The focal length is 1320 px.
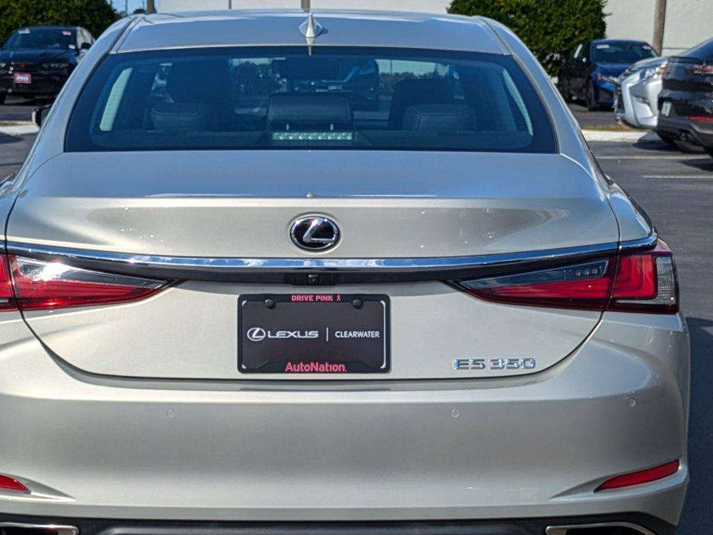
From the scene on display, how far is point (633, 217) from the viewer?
3.14 m

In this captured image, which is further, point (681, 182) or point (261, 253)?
point (681, 182)

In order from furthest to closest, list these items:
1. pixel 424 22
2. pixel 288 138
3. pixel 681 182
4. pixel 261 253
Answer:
pixel 681 182 → pixel 424 22 → pixel 288 138 → pixel 261 253

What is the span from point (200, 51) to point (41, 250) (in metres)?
1.23

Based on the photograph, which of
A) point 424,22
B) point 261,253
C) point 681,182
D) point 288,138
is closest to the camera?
point 261,253

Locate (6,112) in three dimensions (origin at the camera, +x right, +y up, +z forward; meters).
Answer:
(-6.61, 2.93, 24.85)

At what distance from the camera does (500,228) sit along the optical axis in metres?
2.92

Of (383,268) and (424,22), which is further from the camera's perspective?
(424,22)

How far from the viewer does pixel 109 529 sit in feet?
9.59

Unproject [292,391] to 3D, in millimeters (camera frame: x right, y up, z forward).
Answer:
(-139, -270, 2869)

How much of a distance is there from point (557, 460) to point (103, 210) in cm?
114

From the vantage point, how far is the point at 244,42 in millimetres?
3998

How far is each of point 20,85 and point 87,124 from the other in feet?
75.0

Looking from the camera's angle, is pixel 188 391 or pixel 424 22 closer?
pixel 188 391

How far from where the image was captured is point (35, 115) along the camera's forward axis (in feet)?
16.6

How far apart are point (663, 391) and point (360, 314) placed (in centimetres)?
73

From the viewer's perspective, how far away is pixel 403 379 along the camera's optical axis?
9.49 ft

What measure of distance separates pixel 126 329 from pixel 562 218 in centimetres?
100

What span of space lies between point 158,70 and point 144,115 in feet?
0.69

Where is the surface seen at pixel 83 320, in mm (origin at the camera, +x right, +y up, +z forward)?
(-601, -117, 2892)

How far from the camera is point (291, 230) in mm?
2862

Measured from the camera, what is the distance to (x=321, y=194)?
2.91 metres

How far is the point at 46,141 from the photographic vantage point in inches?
138
